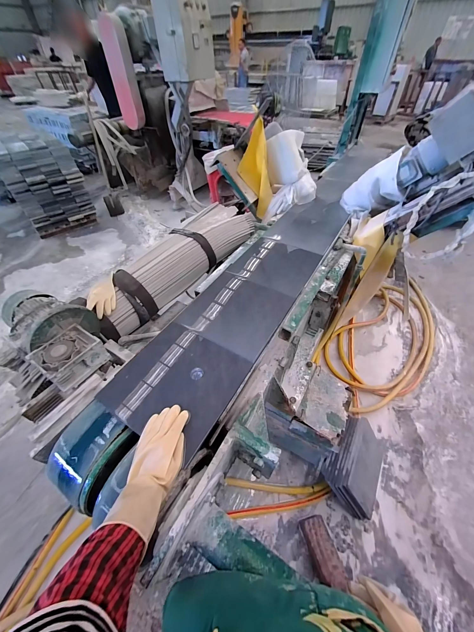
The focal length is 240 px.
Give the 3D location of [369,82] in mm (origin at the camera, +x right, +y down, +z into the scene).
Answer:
(900, -1579, 1631)

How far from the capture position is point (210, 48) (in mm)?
1885

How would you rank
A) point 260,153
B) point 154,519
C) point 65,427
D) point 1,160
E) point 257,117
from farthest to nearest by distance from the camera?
point 1,160 → point 260,153 → point 257,117 → point 65,427 → point 154,519

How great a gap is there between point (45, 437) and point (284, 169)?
4.910ft

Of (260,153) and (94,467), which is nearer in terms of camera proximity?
(94,467)

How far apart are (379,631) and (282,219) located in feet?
4.36

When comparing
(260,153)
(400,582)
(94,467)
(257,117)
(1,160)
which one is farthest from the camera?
(1,160)

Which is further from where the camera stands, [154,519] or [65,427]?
[65,427]

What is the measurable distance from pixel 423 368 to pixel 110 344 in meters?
1.79

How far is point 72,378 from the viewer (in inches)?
25.57

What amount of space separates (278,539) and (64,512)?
2.912 ft

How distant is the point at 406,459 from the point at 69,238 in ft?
10.10

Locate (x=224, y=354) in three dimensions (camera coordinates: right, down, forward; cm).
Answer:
(-3.6, 11.3, 70.9)

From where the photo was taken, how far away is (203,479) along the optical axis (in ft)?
1.75

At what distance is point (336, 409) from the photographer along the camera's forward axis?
100.2cm

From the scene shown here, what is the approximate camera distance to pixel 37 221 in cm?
215.4

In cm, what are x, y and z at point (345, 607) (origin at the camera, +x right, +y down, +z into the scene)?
(14.3, 38.4, 31.8)

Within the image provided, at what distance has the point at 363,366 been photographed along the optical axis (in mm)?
1547

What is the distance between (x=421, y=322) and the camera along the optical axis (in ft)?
5.89

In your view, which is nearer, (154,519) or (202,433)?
(154,519)

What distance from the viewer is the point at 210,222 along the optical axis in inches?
48.54

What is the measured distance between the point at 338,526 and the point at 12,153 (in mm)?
3081

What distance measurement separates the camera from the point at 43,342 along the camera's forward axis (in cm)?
67.3
